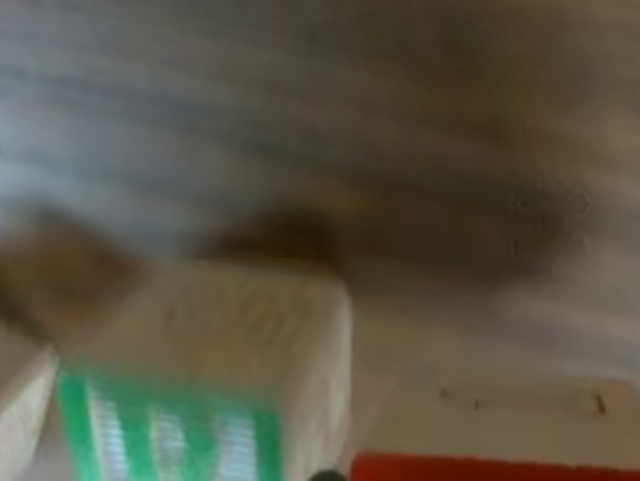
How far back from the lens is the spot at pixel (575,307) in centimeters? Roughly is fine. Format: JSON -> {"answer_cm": 11}
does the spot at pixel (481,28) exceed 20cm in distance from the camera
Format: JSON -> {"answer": false}
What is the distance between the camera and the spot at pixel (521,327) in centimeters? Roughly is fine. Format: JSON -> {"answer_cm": 12}
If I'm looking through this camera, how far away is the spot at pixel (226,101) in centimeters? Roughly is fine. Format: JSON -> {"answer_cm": 12}
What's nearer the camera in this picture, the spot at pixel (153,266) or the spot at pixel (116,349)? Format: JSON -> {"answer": "spot at pixel (116,349)"}
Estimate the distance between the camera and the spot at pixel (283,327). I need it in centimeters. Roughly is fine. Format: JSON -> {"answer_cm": 12}
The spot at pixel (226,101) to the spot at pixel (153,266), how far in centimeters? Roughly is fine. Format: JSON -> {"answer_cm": 3}
